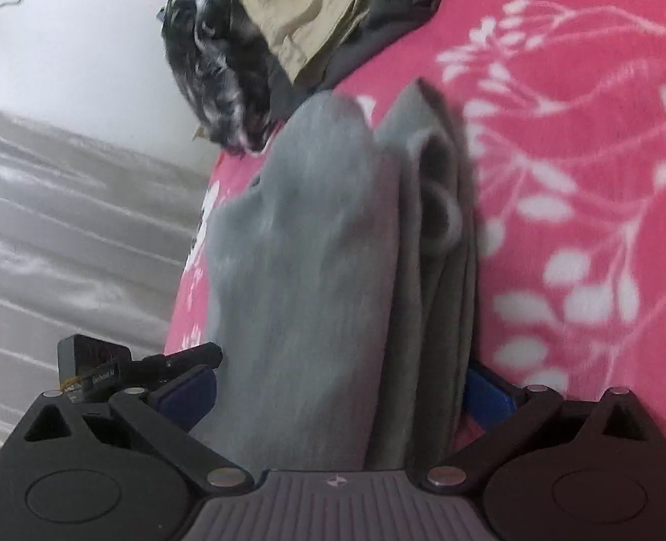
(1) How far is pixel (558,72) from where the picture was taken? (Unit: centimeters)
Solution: 12.7 cm.
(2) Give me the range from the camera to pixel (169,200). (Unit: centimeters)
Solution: 153.1 cm.
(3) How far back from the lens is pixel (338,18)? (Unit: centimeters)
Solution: 29.6 cm.
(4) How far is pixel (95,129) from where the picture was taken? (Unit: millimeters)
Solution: 1391 mm.
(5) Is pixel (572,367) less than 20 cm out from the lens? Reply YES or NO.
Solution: YES.
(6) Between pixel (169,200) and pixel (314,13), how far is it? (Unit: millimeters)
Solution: 1399 mm.
